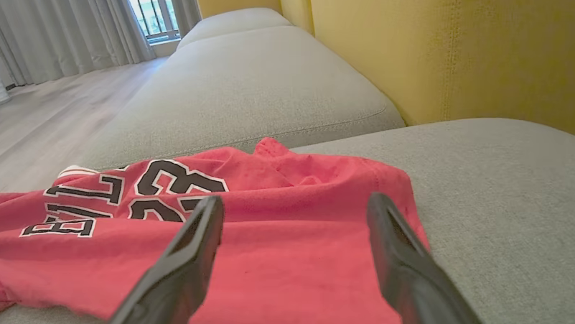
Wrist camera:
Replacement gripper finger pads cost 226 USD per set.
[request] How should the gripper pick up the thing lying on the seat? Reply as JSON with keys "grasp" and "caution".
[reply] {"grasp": "pinch a raised fold of the fabric and lift slowly", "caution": "avoid catching the sofa upholstery underneath"}
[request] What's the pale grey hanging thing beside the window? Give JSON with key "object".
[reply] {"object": "curtain"}
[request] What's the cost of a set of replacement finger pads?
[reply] 226 USD
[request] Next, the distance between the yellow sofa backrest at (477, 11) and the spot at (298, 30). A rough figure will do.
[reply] 36 in
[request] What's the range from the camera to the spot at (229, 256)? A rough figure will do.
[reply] 9 in
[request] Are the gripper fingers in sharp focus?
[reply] No, they're blurry.
